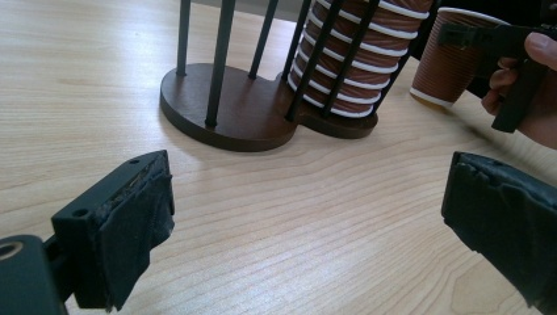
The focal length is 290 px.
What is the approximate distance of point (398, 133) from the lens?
297 mm

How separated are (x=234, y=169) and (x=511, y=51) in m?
0.314

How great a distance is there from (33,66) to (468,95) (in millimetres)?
626

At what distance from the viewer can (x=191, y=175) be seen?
161 millimetres

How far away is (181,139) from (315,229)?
10.0 cm

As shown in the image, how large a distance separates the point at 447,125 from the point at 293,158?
0.869 feet

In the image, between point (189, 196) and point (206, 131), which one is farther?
point (206, 131)

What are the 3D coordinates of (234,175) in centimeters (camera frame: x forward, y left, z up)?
(17.2, 2.6, -1.1)

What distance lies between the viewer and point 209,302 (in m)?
0.112

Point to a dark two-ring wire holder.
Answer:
(226, 114)

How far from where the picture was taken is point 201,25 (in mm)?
358

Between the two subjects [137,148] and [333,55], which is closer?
[137,148]

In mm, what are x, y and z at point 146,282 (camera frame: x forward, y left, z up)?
(110, 51, -49)

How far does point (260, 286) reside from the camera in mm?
123

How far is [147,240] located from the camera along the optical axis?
0.249 feet

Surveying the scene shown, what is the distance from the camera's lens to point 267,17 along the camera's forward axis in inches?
9.16

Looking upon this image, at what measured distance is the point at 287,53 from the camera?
1.252 feet
